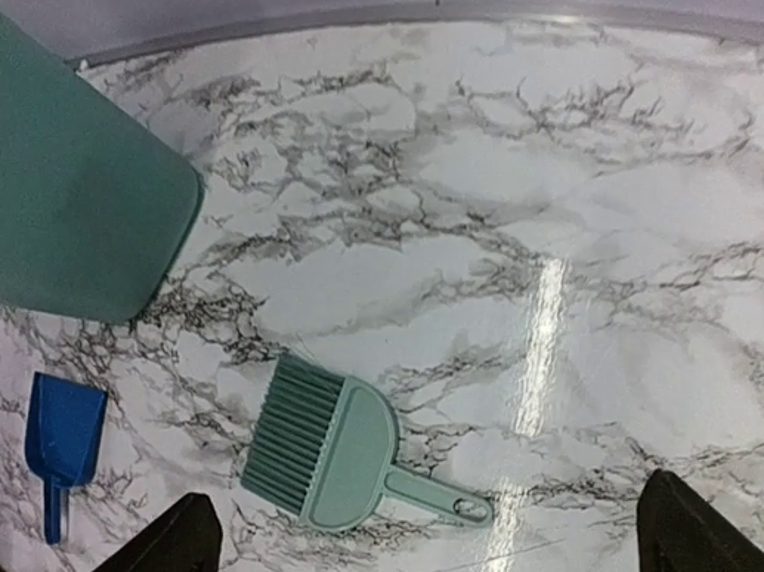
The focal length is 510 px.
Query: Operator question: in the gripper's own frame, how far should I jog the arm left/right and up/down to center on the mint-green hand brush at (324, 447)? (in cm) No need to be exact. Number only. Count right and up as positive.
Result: [-6, -19]
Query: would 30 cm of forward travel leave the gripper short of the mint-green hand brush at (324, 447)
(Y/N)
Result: N
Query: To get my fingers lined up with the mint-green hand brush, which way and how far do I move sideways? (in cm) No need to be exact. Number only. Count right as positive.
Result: -6
